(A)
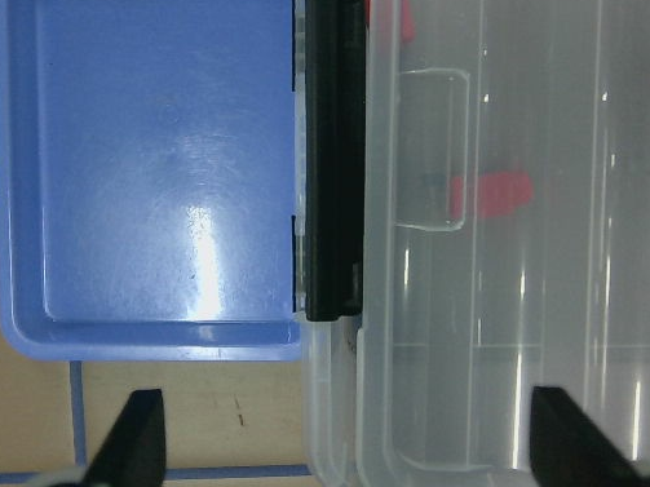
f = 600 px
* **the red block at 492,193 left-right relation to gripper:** right
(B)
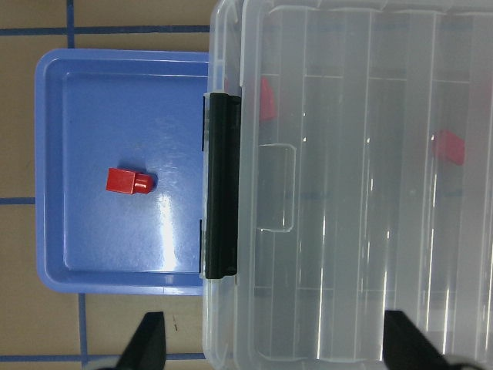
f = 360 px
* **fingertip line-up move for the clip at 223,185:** left 0.04 m, then up 0.04 m
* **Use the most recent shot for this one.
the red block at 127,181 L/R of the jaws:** left
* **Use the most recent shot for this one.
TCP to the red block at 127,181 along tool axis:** 0.33 m
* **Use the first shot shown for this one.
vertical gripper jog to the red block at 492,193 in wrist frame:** up 0.03 m
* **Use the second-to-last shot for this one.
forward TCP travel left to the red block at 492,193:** 0.17 m
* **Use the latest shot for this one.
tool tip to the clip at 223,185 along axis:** 0.19 m
